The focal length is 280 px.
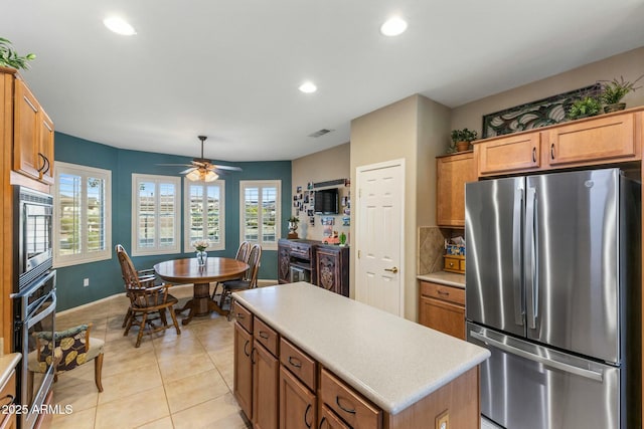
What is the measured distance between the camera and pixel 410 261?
300cm

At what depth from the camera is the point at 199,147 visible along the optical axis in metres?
5.25

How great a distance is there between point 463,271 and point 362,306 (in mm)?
1656

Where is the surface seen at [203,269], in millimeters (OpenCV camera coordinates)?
(-1758, 823, 4188)

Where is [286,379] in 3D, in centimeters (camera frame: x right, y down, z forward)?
(-19, 87, 148)

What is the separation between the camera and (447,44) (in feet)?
6.82

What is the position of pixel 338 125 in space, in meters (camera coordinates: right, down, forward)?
(0.23, -1.25, 3.94)

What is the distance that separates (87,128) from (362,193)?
4035 millimetres

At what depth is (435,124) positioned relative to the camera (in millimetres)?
3143

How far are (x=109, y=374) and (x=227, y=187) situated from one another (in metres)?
4.37

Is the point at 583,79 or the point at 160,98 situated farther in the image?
the point at 160,98

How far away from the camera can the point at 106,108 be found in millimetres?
3287

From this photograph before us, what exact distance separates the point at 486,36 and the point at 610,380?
2.32m

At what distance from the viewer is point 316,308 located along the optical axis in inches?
73.0

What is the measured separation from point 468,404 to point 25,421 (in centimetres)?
213

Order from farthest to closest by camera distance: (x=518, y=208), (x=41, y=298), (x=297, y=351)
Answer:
(x=518, y=208) → (x=41, y=298) → (x=297, y=351)

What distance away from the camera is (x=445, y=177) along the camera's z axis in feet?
10.0

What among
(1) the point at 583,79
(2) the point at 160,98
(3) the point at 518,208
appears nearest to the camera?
(3) the point at 518,208

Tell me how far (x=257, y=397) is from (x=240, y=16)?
2437 mm

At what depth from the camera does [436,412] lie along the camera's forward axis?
109 cm

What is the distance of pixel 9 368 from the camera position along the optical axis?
1226mm

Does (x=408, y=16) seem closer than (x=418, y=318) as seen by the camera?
Yes
